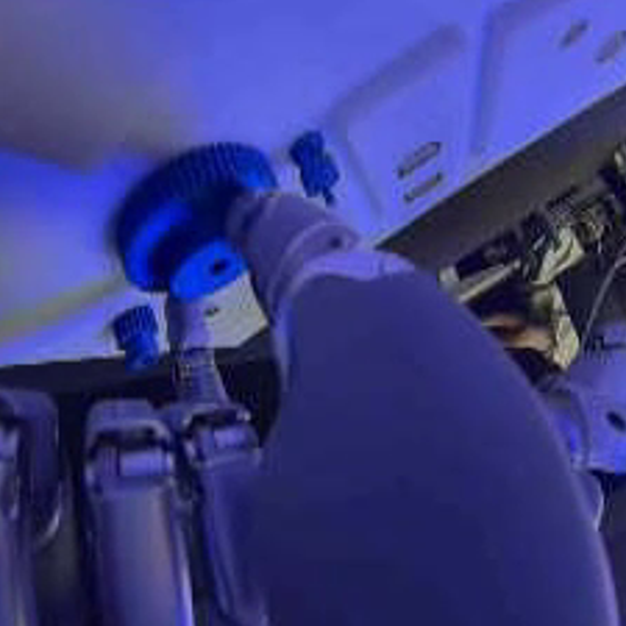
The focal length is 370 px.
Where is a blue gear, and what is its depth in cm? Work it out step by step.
Position in the image: (171, 226)
Edge pixels: (161, 289), (219, 145)
Size in pixels = sqrt((219 - 161)^2 + (289 - 145)^2) = 155 px
True size ≈ 4.6 cm
Distance = focal length * true size / size in pixels = 370 * 4.6 / 155 = 11.0 cm
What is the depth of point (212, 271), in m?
0.131
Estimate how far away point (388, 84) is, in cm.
11.1
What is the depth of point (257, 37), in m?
0.077
